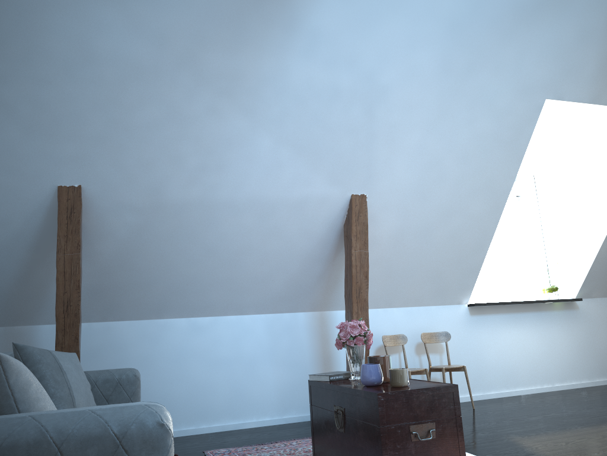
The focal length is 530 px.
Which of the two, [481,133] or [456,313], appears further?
[456,313]

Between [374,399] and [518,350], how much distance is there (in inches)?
148

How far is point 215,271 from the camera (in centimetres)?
435

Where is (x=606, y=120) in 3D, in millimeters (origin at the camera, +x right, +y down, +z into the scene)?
(2903, -1032, 5043)

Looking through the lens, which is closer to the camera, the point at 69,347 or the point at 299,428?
the point at 69,347

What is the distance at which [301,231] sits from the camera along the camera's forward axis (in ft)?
14.4

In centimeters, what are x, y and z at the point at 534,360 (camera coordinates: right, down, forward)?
(245, 141, 558)

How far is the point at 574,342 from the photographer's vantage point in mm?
5800

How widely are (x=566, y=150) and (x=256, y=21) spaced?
408 centimetres

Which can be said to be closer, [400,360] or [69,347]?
[69,347]

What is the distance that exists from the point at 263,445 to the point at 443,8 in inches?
133

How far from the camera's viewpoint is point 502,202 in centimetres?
489

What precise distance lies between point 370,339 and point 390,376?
0.51m

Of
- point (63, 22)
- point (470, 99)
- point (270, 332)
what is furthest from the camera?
point (270, 332)

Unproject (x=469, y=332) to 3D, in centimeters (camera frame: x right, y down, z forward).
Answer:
(170, 107, 539)

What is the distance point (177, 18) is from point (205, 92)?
0.50m

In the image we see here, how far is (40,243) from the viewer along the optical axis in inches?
150

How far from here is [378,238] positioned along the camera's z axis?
184 inches

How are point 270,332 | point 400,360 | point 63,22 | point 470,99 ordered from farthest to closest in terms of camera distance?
point 400,360, point 270,332, point 470,99, point 63,22

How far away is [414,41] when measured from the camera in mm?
3871

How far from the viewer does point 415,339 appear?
5.17 meters

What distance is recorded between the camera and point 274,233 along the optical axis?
434 centimetres

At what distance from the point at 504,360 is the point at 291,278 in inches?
99.1
